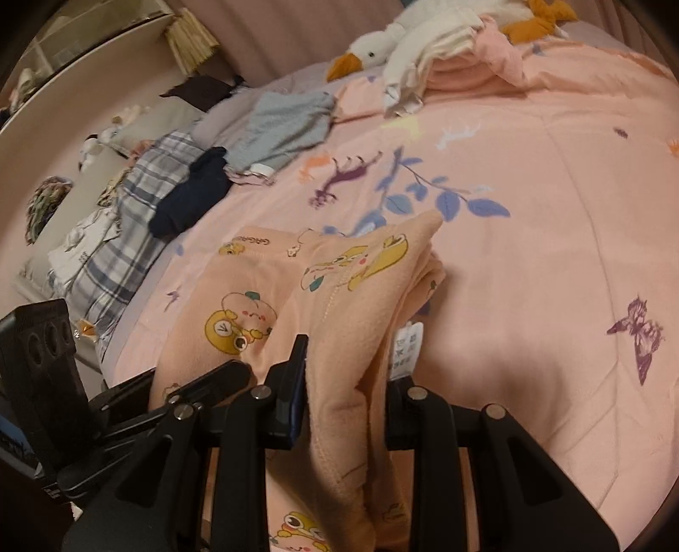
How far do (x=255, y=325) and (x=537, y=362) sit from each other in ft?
0.562

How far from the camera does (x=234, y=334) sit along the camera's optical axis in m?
0.147

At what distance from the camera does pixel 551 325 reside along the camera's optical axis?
11.6 cm

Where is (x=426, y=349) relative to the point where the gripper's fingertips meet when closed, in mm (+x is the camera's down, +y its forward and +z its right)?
(8, 21, 53)

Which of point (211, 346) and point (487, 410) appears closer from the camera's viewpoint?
point (487, 410)

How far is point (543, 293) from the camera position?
0.424ft

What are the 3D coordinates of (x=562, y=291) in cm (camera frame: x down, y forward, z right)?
(0.9, 12.2, 14.4)

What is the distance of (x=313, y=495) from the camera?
0.067 m

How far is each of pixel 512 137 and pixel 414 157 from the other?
13.3cm

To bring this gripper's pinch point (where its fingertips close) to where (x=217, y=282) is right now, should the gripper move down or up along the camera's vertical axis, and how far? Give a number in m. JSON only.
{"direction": "up", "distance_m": 0.033}

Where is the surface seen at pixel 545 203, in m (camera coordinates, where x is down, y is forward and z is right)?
(-0.063, 0.163, 0.176)

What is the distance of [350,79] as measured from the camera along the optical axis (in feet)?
1.586

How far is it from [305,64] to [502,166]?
136.9cm

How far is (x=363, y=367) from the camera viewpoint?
0.083 m

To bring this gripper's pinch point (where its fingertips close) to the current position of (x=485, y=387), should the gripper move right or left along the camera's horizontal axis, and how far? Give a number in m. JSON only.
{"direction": "right", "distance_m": 0.080}

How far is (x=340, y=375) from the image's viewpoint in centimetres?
8.0

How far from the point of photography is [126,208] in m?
0.577

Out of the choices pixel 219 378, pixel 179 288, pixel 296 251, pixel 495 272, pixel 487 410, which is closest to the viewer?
pixel 487 410

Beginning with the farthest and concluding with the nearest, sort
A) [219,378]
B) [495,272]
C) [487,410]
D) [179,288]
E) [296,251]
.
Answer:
[179,288], [296,251], [495,272], [219,378], [487,410]

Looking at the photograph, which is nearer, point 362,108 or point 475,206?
point 475,206

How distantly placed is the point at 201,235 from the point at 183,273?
0.359 ft

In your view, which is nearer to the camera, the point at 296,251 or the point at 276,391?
the point at 276,391

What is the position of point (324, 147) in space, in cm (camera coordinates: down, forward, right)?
(-25.3, 46.2, -3.1)

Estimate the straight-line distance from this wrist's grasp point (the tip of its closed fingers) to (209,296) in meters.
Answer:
0.097

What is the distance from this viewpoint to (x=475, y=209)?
200mm

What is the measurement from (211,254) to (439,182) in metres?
0.366

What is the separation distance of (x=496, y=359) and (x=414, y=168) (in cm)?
23.3
